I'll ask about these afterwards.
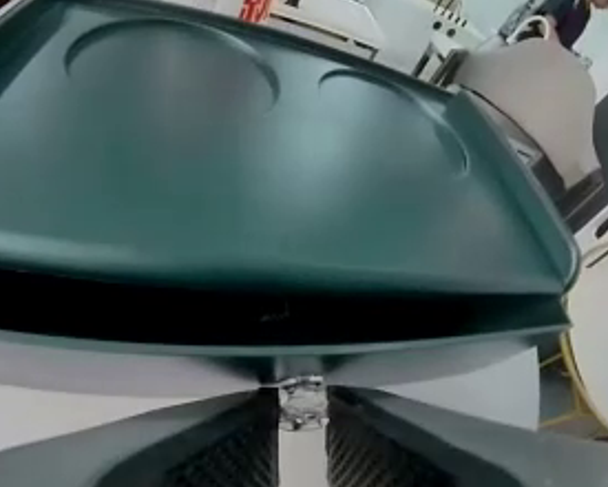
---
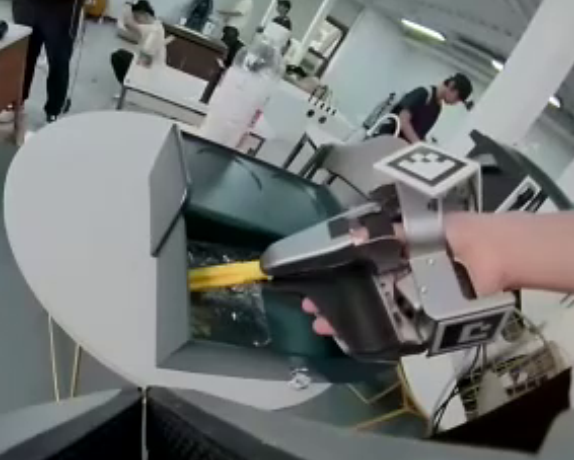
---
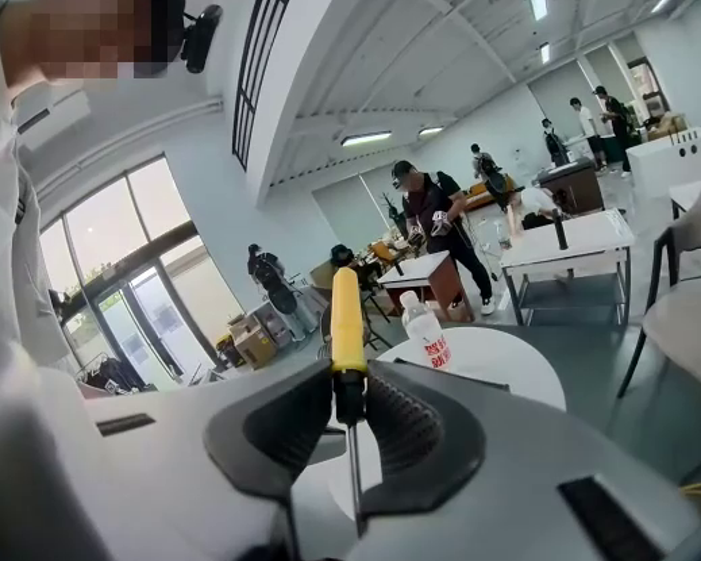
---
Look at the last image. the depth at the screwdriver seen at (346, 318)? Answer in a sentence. The screwdriver seen at (346, 318) sits about 115 mm away.
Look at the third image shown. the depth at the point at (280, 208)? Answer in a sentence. The camera is 3950 mm from the point at (280, 208).
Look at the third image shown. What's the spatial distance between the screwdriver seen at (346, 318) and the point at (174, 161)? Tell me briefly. Somewhere around 4902 mm.
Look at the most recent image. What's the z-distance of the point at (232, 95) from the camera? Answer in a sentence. I'd estimate 2302 mm.
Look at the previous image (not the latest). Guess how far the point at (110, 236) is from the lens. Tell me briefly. 252 mm.
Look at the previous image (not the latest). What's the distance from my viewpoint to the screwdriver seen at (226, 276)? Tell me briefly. About 269 mm.
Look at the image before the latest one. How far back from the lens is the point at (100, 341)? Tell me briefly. About 182 mm.
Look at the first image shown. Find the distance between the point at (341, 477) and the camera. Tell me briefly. 103 mm.
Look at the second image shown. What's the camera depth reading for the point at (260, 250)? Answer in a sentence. It's about 336 mm away.
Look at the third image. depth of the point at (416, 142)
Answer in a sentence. It's about 4851 mm away.
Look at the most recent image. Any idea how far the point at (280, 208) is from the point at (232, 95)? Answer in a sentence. It comes to 2309 mm.
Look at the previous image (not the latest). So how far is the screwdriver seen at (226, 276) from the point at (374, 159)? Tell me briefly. About 1166 mm, straight-line.
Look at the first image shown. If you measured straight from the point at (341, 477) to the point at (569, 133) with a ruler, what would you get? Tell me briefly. Close to 1069 mm.
